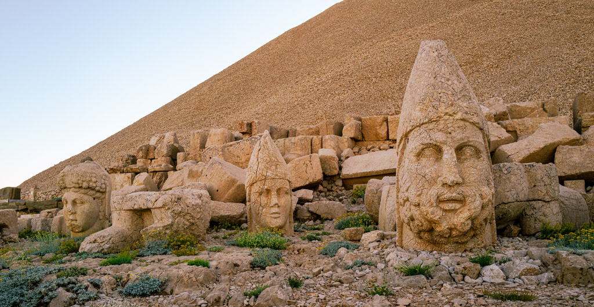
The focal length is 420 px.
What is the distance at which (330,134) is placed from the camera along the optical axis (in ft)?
54.5

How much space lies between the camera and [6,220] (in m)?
9.92

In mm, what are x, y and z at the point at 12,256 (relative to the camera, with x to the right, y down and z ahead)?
(-5100, 1840, 7547)

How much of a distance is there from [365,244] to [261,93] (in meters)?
41.7

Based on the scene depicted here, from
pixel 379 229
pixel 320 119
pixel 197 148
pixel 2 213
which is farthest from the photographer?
pixel 320 119

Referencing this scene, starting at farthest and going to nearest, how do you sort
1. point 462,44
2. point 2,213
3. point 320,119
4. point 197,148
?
point 462,44
point 320,119
point 197,148
point 2,213

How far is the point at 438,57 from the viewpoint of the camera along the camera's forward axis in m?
6.18

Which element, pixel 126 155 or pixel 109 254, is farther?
pixel 126 155

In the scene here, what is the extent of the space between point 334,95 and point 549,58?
1580 centimetres

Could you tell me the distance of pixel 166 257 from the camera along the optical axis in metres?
6.46

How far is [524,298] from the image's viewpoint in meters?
4.15

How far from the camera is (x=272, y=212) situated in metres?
8.67

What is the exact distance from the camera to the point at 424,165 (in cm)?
575

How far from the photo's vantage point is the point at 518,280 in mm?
4699

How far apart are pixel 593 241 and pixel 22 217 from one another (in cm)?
1433

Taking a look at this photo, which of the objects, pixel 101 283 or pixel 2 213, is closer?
pixel 101 283

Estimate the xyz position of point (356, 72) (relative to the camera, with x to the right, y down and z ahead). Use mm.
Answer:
(5657, -7727, 40062)

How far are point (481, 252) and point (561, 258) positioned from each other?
104 cm

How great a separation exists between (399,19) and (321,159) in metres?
46.2

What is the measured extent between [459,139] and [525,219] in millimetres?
2325

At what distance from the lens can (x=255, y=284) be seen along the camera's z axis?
17.2 ft

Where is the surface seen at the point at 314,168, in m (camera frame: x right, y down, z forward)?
(0.54, 0.44, 12.74)

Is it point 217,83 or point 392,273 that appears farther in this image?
point 217,83
